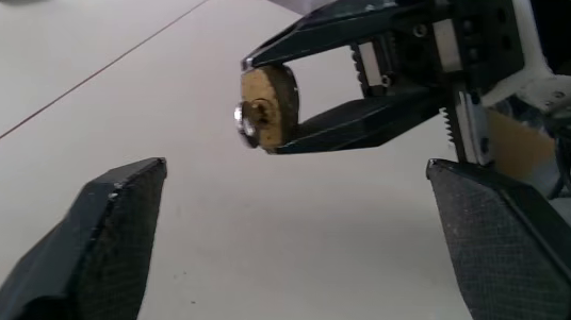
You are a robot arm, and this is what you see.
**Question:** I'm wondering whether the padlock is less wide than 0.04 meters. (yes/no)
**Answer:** yes

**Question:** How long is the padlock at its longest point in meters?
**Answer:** 0.027

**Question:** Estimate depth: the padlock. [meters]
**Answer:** 0.127

